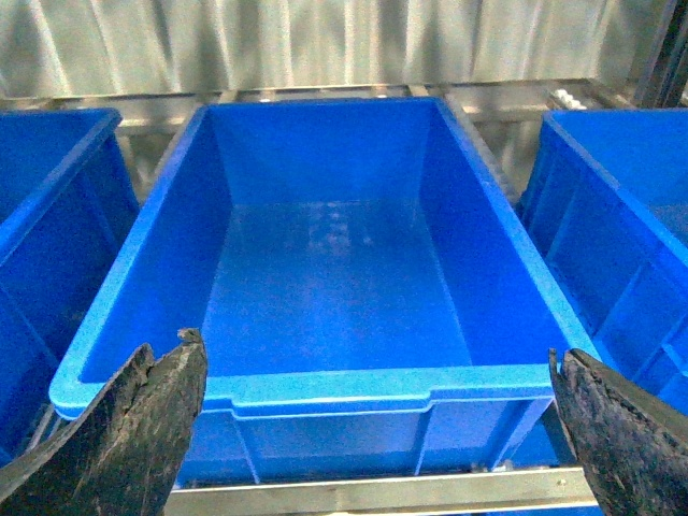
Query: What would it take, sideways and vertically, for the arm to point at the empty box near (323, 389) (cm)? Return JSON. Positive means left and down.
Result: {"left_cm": 2.1, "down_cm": 12.8}
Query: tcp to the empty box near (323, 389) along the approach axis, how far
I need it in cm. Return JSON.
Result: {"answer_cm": 11.2}
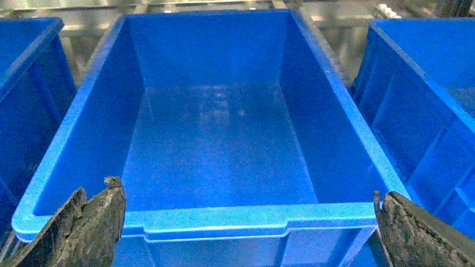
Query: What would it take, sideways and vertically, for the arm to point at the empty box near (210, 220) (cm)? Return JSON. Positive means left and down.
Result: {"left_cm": 2.1, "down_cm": 12.8}
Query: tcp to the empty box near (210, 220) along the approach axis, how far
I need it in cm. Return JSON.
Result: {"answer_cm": 11.2}
